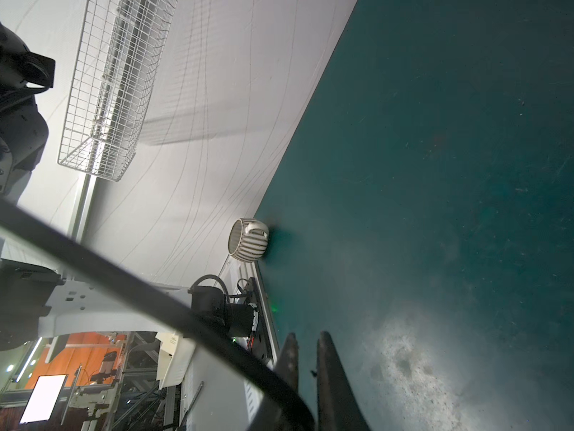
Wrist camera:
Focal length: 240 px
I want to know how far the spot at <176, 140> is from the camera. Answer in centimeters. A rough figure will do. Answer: About 63 centimeters
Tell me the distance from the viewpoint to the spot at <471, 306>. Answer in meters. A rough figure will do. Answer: About 0.21 meters
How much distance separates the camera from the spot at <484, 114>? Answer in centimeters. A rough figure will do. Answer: About 24 centimeters
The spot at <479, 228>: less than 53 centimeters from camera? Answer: Yes
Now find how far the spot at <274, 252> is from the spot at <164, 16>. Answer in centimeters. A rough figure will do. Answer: About 51 centimeters
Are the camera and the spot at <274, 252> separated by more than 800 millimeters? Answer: No
